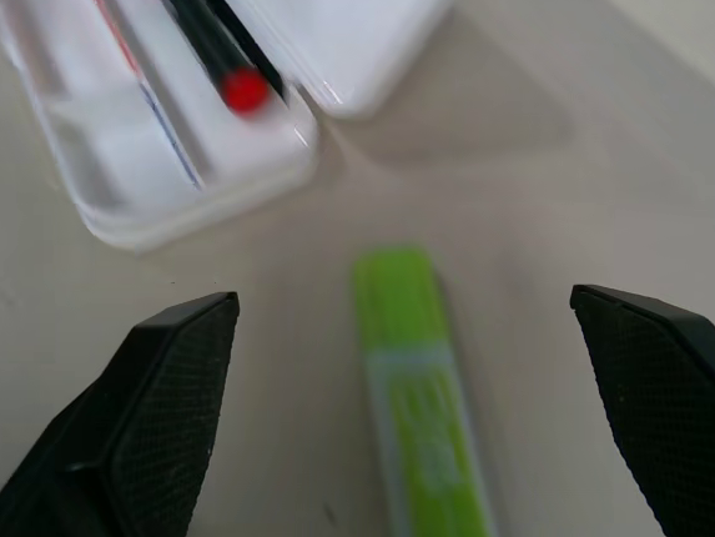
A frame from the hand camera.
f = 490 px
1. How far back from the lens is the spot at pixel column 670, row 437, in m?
Approx. 0.070 meters
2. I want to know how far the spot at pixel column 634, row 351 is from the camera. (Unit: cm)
Approx. 8.0 centimeters
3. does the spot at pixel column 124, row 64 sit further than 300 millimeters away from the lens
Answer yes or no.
No
